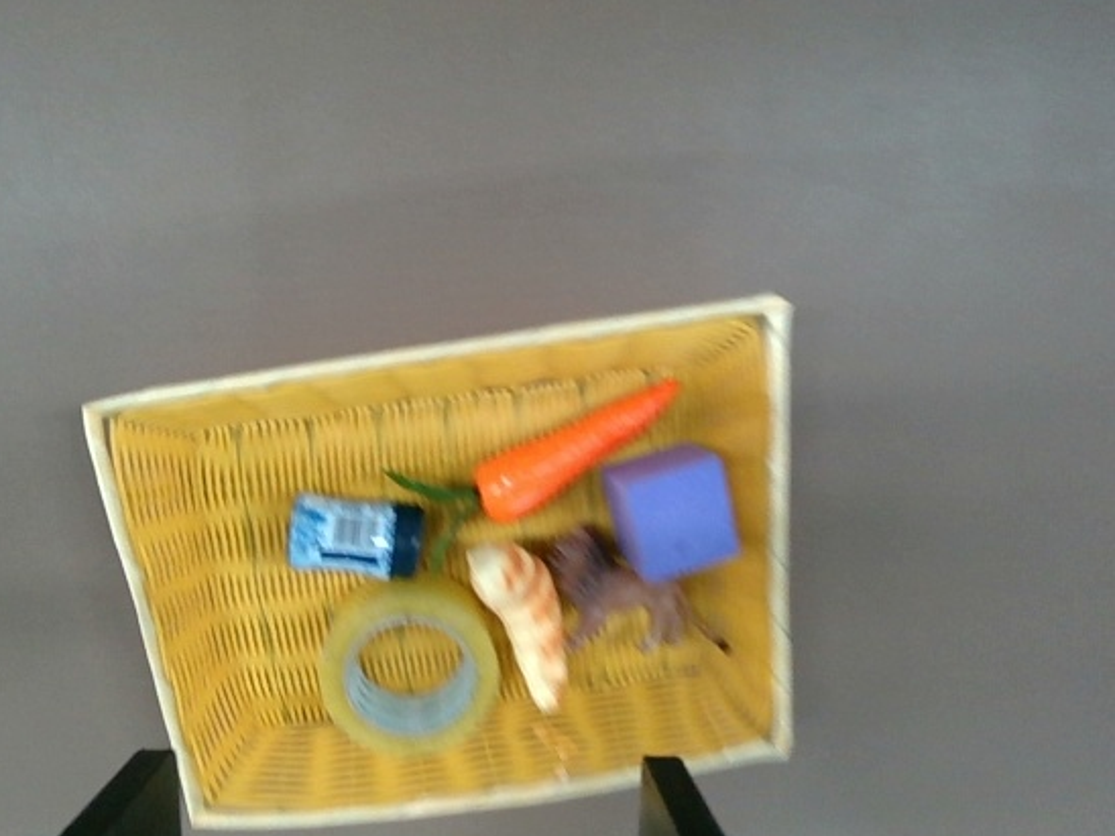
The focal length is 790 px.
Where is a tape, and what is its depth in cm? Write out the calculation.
Position in the image: (397, 723)
Opposite edges: (321, 678), (494, 654)
Apparent size = sqrt((494 - 321)**2 + (678 - 654)**2) = 175 px
Actual size ~ 11.1 cm
Depth = focal length * actual size / apparent size = 790 * 11.1 / 175 = 50.1 cm
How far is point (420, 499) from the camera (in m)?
0.51
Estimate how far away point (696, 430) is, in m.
0.50
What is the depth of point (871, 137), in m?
0.47
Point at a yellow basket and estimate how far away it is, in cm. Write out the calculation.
Position in the image: (204, 464)
Opposite edges: (142, 627), (787, 526)
Apparent size = sqrt((787 - 142)**2 + (627 - 526)**2) = 653 px
Actual size ~ 38.4 cm
Depth = focal length * actual size / apparent size = 790 * 38.4 / 653 = 46.5 cm
